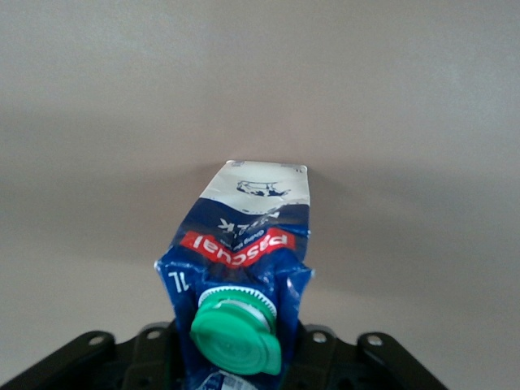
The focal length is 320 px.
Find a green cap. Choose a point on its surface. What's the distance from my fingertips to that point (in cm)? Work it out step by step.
Where the fingertips would meet: pixel (241, 310), depth ≈ 16.4 cm
Green cap: pixel (233, 327), depth ≈ 10.7 cm
Ahead = object depth - fingertip depth = 10.7 - 16.4 = -5.7 cm
Right of the fingertips ≈ 0.1 cm
Down from the fingertips ≈ -1.5 cm
Distance = √(ahead² + right² + down²) = √((-5.7)² + 0.1² + (-1.5)²) = 5.9 cm
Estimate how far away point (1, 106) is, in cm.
28.3
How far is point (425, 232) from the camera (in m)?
0.308
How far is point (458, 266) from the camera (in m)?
0.318
